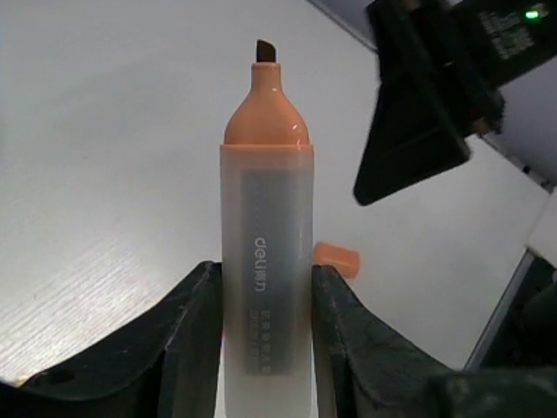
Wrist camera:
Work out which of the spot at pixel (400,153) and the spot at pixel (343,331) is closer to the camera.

spot at pixel (343,331)

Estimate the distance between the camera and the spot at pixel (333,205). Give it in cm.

52.6

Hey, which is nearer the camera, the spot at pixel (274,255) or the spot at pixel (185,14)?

spot at pixel (274,255)

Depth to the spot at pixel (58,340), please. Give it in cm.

35.6

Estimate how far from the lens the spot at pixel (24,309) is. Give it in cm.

36.1

